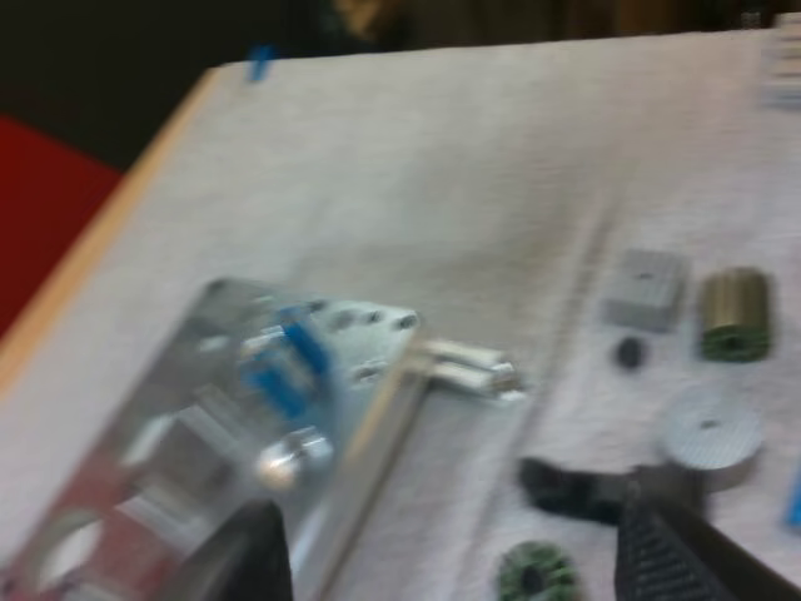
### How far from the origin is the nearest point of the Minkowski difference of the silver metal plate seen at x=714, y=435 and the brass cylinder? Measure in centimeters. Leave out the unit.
2.5

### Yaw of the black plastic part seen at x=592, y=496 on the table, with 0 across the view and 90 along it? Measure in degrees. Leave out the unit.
14

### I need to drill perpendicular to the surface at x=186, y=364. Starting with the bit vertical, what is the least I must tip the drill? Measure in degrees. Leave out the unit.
2

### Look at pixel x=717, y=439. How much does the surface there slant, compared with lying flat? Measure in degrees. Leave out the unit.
6

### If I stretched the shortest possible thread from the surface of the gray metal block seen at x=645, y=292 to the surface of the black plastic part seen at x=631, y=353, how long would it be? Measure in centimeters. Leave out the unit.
0.9

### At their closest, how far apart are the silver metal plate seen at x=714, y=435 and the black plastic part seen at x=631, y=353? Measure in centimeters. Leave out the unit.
3.6

